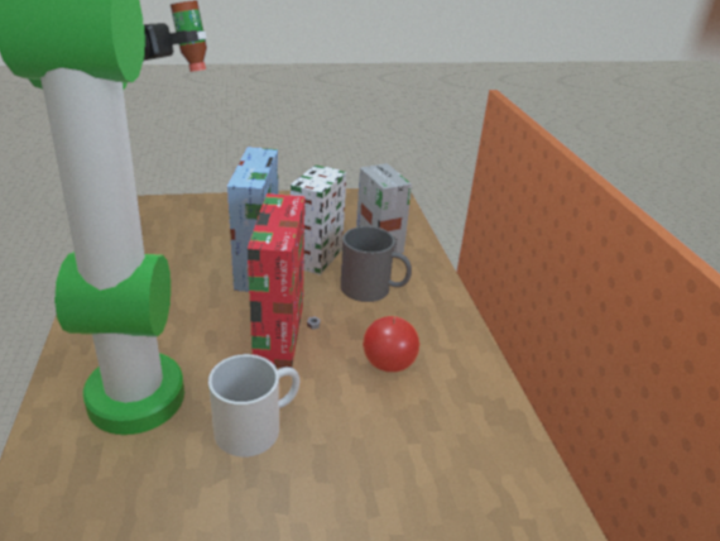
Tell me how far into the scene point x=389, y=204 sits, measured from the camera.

It's 110.1 cm away.

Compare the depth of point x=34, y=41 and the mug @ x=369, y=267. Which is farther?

the mug @ x=369, y=267

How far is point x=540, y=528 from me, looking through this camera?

The depth is 71.0 cm.

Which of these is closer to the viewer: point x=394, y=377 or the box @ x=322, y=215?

Going with point x=394, y=377.

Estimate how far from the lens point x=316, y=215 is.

That's 103.5 cm.

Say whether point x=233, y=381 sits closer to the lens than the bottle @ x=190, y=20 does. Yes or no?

yes

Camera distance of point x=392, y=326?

Roughly 87.0 cm.

